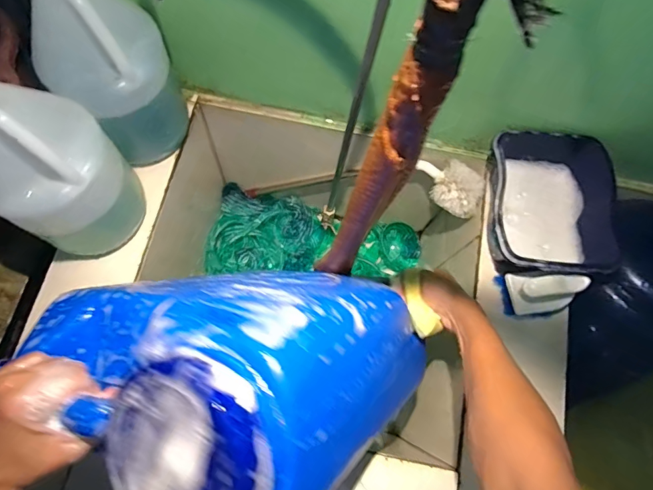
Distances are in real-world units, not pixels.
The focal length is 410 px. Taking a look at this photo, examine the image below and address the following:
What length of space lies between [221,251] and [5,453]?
0.640 metres

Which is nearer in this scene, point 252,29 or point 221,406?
point 221,406

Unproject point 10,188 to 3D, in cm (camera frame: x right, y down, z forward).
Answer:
(-32.9, -5.9, 41.2)

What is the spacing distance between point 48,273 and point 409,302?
50.8 cm

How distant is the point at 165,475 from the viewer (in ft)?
0.825

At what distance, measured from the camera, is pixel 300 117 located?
682 mm

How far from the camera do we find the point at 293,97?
81.5cm

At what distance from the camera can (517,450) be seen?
0.343 metres

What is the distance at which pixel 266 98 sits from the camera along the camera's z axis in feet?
2.624

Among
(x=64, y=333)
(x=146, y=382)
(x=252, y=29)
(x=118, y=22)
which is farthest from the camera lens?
(x=252, y=29)

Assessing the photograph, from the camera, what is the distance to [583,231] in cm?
61.9

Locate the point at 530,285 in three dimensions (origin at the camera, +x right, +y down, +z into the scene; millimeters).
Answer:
(271, 54, 564)

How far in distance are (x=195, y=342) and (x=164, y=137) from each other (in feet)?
1.302

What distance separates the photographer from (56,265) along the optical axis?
0.575m

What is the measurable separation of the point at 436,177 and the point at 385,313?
349 millimetres

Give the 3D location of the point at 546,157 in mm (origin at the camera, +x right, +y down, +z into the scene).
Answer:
(330, -131, 643)

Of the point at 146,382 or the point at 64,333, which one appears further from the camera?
the point at 64,333

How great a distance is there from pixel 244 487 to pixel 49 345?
0.820ft

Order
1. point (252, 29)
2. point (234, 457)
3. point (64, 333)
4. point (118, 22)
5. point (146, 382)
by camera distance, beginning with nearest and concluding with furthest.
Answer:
point (234, 457)
point (146, 382)
point (64, 333)
point (118, 22)
point (252, 29)

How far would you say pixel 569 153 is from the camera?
0.633 meters

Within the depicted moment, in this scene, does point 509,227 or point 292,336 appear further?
point 509,227

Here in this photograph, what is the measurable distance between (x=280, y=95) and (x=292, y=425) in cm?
68.2

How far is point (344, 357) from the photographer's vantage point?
1.066 feet
